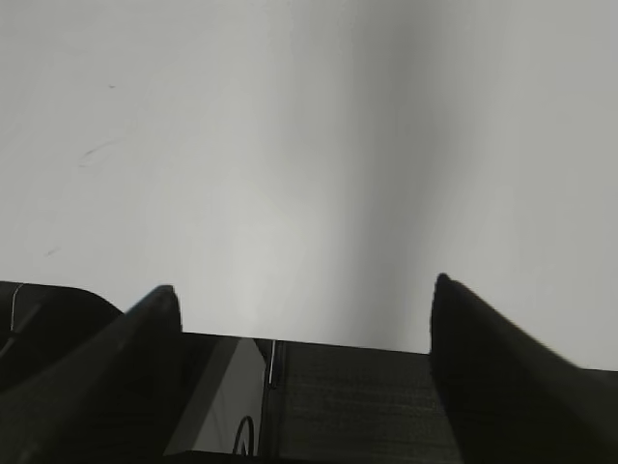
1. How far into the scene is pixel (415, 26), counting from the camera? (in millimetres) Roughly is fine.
318
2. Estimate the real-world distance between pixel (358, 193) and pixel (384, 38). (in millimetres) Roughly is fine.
105
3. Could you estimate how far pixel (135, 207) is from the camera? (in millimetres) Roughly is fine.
330
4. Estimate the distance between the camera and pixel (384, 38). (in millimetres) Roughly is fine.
319
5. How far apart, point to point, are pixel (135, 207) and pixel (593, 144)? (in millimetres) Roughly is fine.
317
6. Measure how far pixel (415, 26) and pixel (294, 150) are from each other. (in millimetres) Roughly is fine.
115
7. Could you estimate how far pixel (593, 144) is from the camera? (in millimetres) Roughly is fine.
326
